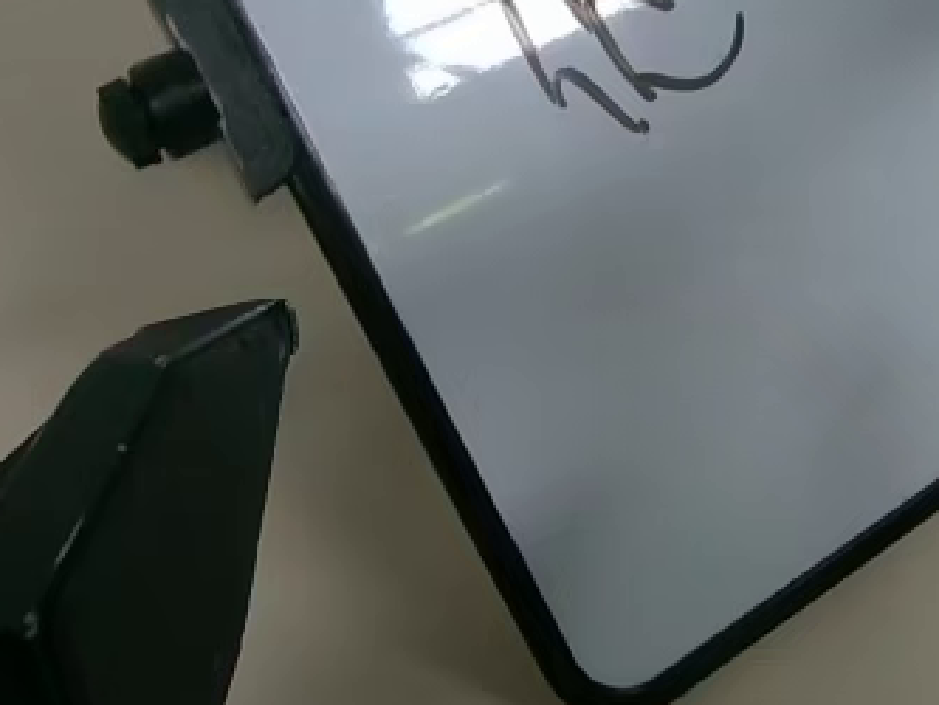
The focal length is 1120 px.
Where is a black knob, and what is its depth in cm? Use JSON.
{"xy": [156, 114], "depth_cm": 14.5}
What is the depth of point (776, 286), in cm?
17.8
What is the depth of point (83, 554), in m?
0.063
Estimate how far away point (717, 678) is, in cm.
17.3
